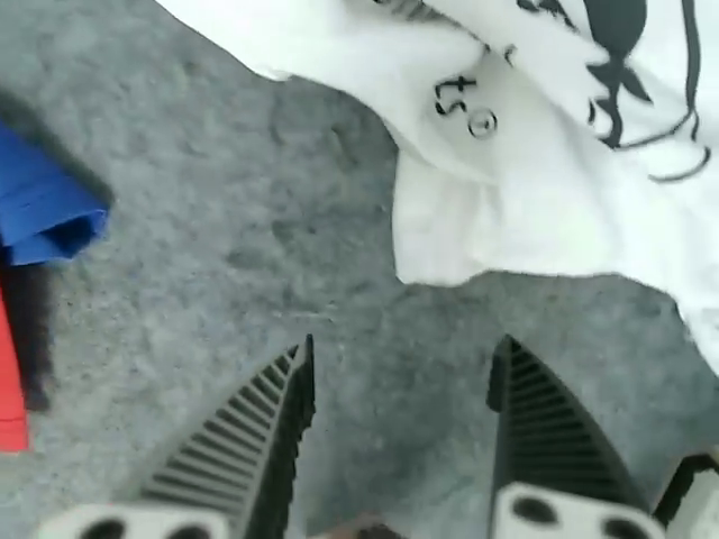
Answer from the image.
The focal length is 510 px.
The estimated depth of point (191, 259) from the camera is 23.2 cm.
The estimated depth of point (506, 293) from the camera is 24.3 cm.
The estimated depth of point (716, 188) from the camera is 22.5 cm.
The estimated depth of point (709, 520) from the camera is 26.0 cm.
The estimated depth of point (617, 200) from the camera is 23.0 cm.
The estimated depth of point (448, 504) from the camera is 26.9 cm.
